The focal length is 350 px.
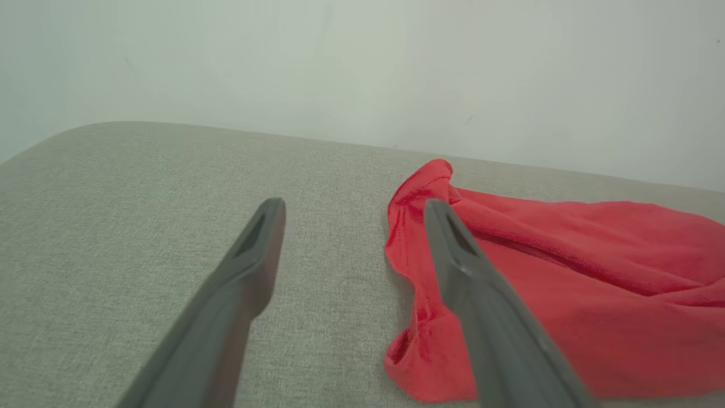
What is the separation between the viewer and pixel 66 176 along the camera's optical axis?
297mm

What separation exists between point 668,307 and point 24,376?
339 mm

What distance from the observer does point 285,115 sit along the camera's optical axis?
0.597 m

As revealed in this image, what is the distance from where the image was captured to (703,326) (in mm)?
187

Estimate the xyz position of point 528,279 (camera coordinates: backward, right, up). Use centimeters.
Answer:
(-21.9, 10.3, -4.7)

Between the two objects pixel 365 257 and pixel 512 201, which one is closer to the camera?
pixel 365 257

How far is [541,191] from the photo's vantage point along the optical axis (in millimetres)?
396

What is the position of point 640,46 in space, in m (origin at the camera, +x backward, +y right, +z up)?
(-0.572, 0.462, 0.262)

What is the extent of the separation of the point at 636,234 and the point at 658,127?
1.680 ft

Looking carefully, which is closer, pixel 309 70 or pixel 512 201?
pixel 512 201

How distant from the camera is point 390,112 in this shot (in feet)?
1.987

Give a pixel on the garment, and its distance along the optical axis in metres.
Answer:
[564,285], 0.213 metres

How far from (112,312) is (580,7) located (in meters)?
0.702

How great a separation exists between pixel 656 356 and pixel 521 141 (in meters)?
0.519

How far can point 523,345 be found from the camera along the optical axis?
2.55 inches

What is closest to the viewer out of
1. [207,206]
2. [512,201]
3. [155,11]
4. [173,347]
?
[173,347]

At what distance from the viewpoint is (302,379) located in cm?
18.1

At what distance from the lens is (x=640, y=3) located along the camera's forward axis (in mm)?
537
